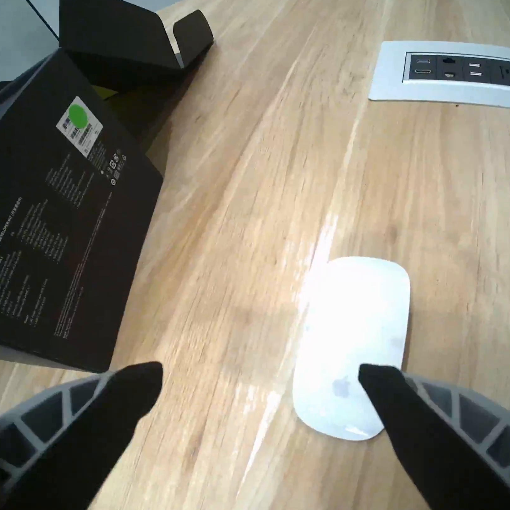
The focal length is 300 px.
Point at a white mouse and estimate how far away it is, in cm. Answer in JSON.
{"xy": [356, 323], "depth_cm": 17.5}
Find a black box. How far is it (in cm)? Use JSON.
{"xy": [9, 258], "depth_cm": 16.6}
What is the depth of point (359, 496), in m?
0.148
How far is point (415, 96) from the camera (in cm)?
25.8
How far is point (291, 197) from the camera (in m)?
0.252
